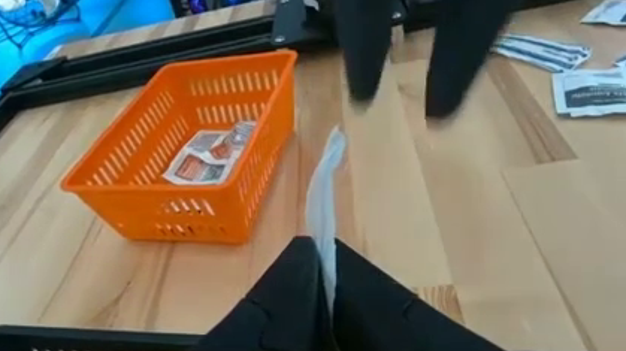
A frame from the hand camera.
gripper axis vs the packet: inside 3.4 cm? (Y/N) N
Range to the orange tray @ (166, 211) (centimeters)? A rough figure will do. 29 cm
For alignment with the orange tray, would you move the gripper left or right? Left
